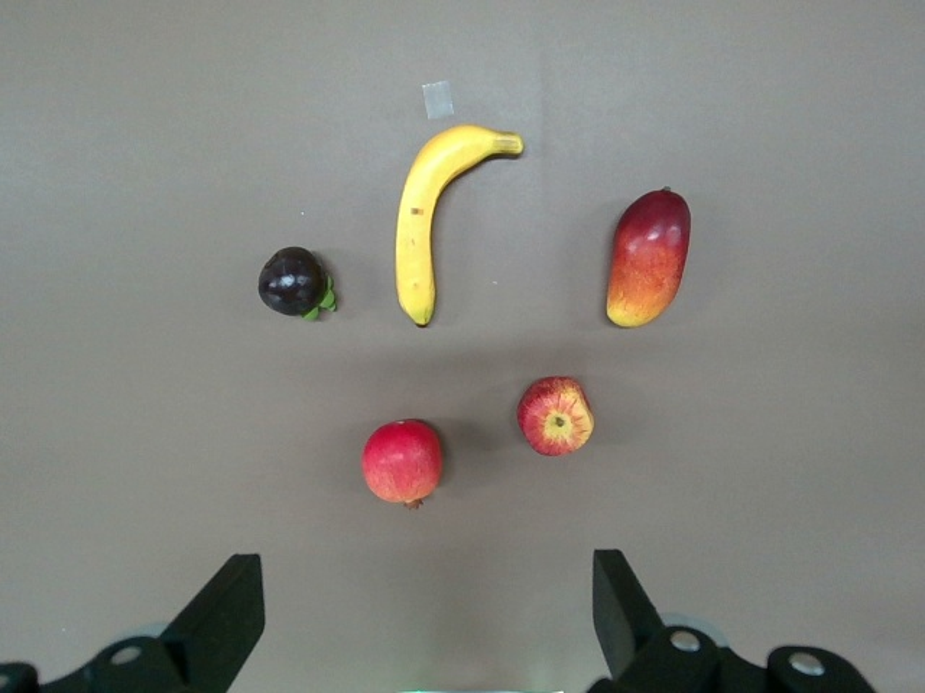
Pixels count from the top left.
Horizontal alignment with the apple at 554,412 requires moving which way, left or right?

right

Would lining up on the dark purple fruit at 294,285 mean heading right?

no

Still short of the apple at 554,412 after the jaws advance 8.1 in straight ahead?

yes

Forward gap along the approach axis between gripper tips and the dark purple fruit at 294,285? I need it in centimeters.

33.7

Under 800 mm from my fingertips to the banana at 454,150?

yes

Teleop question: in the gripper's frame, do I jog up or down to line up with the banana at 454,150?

up

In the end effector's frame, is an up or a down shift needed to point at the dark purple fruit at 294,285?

up

